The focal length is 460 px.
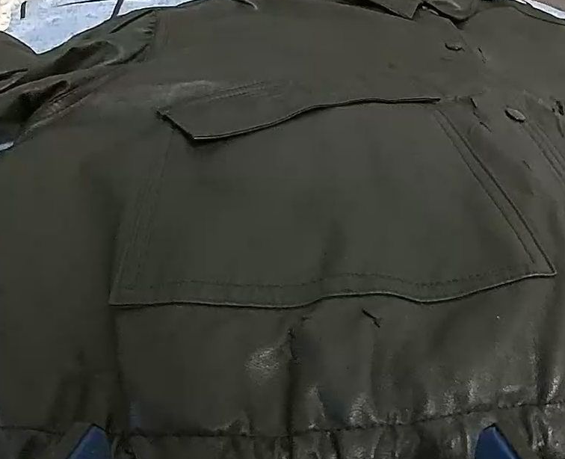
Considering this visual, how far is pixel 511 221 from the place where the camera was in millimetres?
215

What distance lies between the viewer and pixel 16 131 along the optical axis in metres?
0.28

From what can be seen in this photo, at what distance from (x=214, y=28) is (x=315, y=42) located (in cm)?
9.1

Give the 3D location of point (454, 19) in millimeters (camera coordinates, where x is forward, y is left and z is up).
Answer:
(440, -183, 234)

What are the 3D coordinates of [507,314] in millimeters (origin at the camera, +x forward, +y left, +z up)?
(172, -93, -33)

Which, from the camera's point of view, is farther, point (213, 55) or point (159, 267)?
point (213, 55)

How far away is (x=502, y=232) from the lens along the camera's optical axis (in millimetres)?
209

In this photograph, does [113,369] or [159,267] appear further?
[159,267]

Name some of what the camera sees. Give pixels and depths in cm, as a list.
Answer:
- black button-front jacket (334, 199): 22.6 cm

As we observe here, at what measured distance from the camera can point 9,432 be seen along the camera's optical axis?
0.13 metres

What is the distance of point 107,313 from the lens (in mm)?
171

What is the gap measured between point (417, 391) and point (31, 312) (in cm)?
15.5

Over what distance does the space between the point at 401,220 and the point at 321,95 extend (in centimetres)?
12.4

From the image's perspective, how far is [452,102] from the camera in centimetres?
30.8

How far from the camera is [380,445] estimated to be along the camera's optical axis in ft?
0.44

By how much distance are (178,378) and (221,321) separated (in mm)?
28

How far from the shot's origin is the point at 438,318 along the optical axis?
6.89 inches

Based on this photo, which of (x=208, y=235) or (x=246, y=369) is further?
(x=208, y=235)
